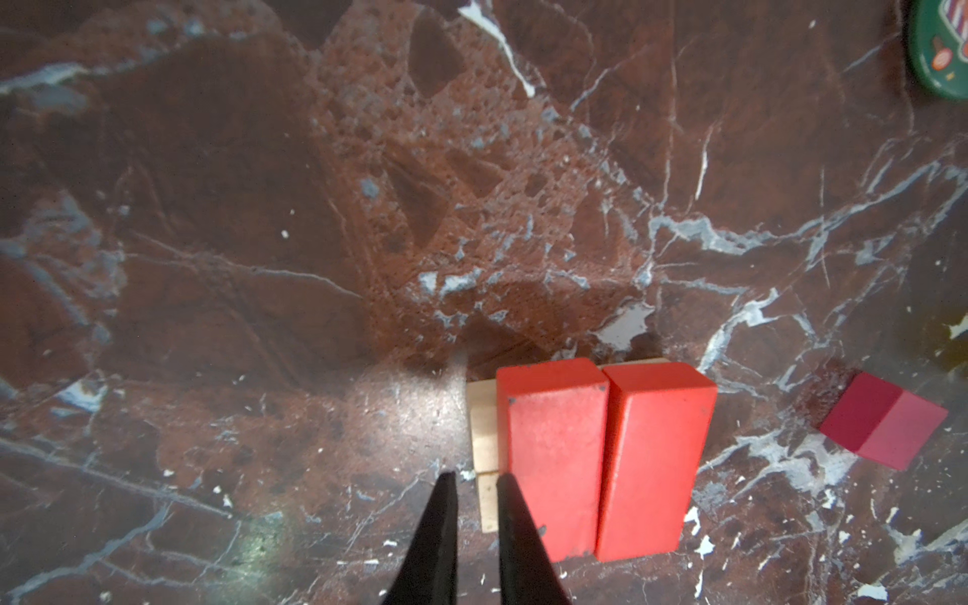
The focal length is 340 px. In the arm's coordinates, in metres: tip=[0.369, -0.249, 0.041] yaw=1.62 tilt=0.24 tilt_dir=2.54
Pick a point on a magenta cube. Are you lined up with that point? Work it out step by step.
Magenta cube: at (882, 421)
Spot straight below the gripper: (471, 453)
Gap right in the picture ~ 0.164 m
Gap up in the picture ~ -0.005 m, ignoring height (the point only appears above the landing spot because of the viewpoint)
Picture right, in the arm's axes = (cos(yaw), sin(yaw)) = (cos(1.62), sin(1.62)) = (-0.049, 0.999)
Picture up, in the arm's axes = (-sin(yaw), cos(yaw)) = (-0.999, -0.049)
Move = gap right * picture right + gap up * picture up = 0.164 * (-0.049, 0.999) + (-0.005) * (-0.999, -0.049) = (-0.003, 0.164) m
New position = tip + move = (0.369, -0.249) + (-0.003, 0.164) = (0.366, -0.085) m
Distance to move = sqrt((-0.003)**2 + 0.164**2) = 0.164 m
Lined up (within 0.02 m)? 0.164 >= 0.02, so no
